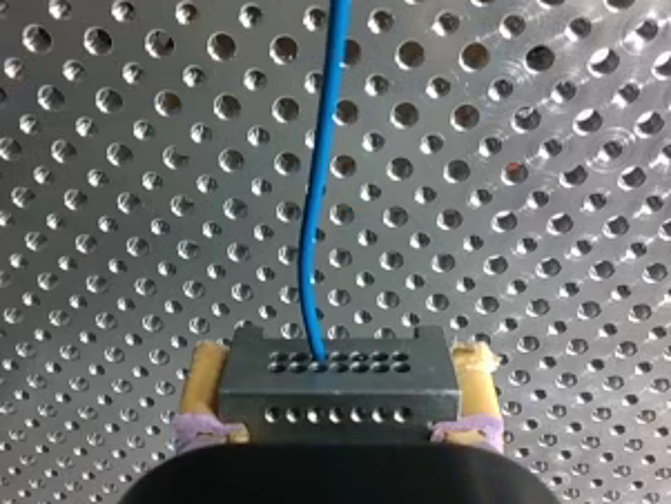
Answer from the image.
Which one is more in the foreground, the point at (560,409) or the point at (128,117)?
The point at (128,117) is closer.
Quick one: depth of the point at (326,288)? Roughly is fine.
About 27 centimetres.
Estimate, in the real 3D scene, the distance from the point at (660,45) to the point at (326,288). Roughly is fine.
Looks like 14 centimetres.
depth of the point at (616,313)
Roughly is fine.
27 centimetres from the camera.
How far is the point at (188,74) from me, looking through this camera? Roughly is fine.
The depth is 22 centimetres.
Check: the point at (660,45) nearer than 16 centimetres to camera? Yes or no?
no
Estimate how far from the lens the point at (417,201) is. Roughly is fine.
It's 24 centimetres away.
